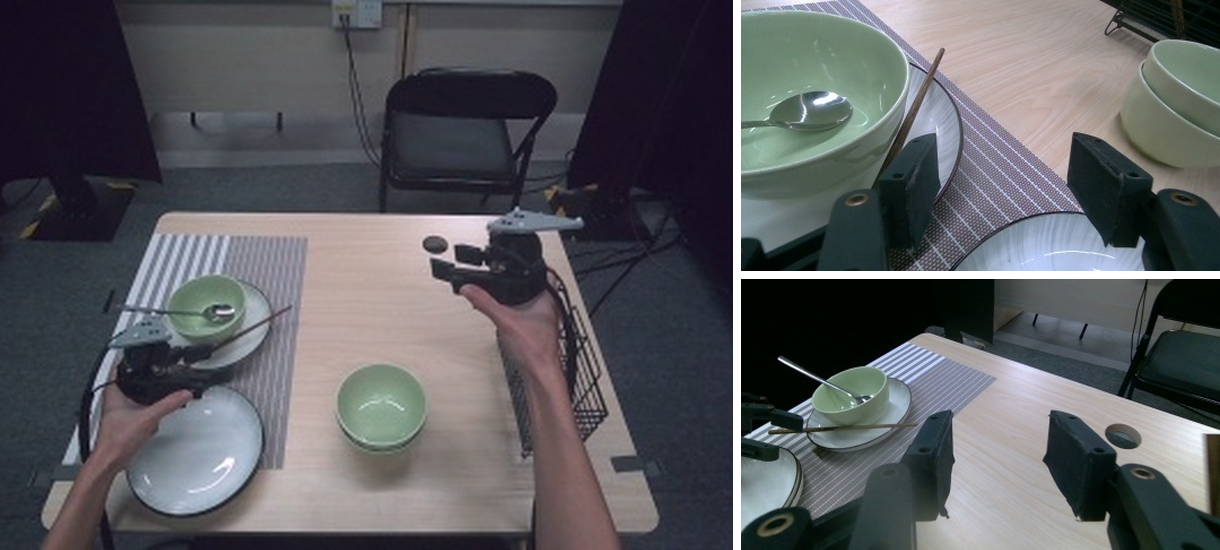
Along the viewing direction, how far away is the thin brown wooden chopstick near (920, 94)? Approx. 18.5 centimetres
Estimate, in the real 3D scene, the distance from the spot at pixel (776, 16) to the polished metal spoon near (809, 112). Approx. 6.0 centimetres
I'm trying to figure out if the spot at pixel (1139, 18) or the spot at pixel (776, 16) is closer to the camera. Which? The spot at pixel (776, 16)
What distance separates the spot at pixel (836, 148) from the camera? Approx. 10.1 centimetres
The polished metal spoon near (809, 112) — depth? Approx. 16.3 centimetres
